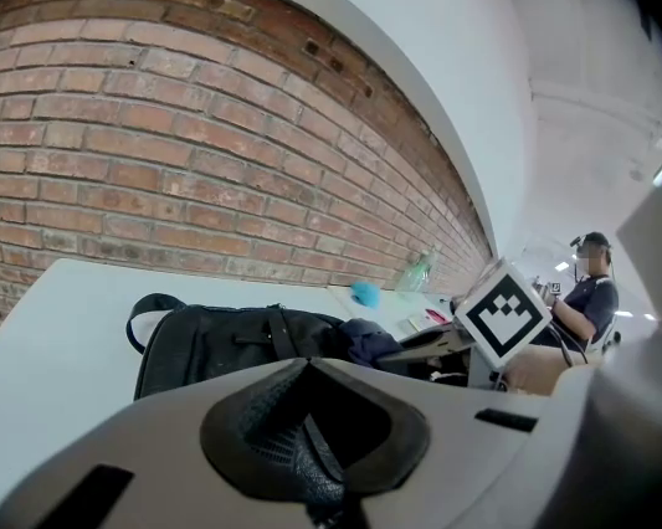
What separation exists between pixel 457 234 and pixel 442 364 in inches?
51.54

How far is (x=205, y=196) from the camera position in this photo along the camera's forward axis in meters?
0.344

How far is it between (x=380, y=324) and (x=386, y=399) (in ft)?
1.820

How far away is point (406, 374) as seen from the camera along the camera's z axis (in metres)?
0.189

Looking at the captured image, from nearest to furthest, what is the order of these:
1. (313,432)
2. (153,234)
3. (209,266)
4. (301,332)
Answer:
(313,432) < (301,332) < (153,234) < (209,266)

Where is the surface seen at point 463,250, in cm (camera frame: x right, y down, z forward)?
(110.9, -12.2, 142.1)

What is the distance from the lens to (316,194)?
0.496 meters

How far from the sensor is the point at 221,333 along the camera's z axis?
0.175 metres

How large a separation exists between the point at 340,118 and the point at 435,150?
1.611ft

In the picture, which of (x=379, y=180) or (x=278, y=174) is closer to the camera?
(x=278, y=174)

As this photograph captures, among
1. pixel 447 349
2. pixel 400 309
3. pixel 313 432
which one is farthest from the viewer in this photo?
pixel 400 309

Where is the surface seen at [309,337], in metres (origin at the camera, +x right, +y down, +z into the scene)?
(-0.026, 0.095, 0.232)

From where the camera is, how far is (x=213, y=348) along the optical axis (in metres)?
0.153

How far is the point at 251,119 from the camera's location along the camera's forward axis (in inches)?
12.68

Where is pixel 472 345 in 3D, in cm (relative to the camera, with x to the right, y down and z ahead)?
(12.8, 7.0, 14.1)

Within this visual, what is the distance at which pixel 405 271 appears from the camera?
3.188ft

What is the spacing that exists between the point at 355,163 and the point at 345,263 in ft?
1.130

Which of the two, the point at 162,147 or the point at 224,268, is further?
the point at 224,268

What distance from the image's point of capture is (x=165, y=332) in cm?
13.8

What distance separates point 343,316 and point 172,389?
19.29 inches

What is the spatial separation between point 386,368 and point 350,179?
0.500 meters

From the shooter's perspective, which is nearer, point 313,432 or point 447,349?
point 313,432

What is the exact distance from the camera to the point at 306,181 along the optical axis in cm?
46.4
